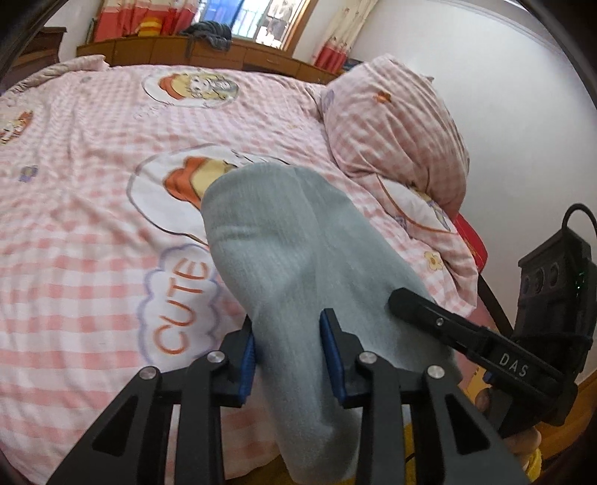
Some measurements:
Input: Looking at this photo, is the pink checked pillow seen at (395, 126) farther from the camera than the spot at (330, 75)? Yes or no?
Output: no
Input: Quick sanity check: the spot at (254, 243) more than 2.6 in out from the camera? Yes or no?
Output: yes
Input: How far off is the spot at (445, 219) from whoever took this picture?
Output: Looks like 46.7 cm.
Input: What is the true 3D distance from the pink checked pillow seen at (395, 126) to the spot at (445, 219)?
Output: It's about 25.9 cm.
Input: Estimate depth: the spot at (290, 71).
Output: Estimated at 179.0 cm.
